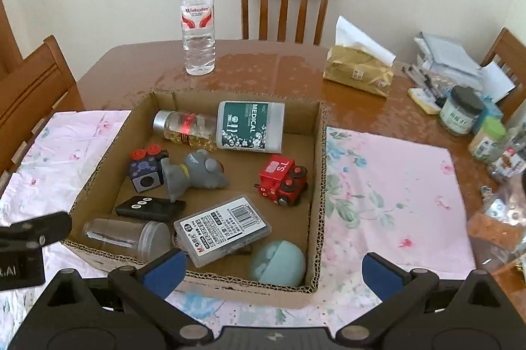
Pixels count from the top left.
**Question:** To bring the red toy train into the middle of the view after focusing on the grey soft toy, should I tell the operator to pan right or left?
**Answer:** right

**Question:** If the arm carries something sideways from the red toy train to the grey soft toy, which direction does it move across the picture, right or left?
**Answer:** left

